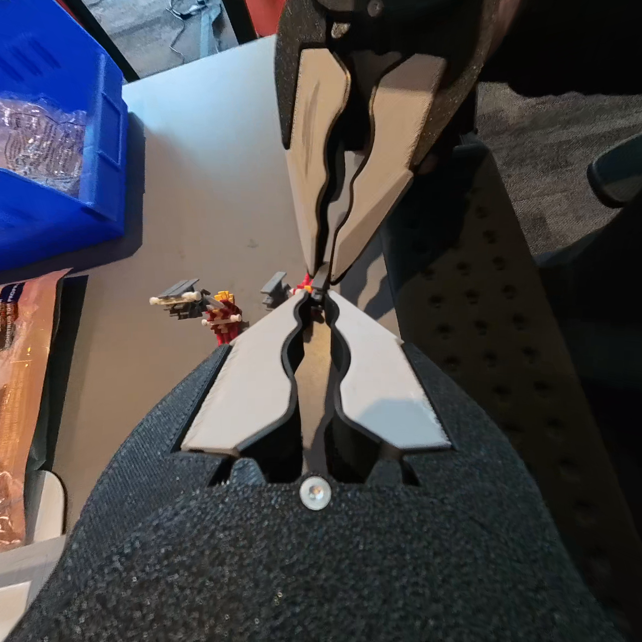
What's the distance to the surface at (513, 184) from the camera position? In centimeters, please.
roughly 97.5cm
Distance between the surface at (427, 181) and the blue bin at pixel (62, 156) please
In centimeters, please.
roughly 35.9cm
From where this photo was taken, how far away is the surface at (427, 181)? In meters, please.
roughly 0.215m
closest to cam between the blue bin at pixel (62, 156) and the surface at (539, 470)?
the surface at (539, 470)
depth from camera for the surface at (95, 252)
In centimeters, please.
roughly 28.8cm
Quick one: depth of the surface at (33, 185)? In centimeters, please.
roughly 20.2cm
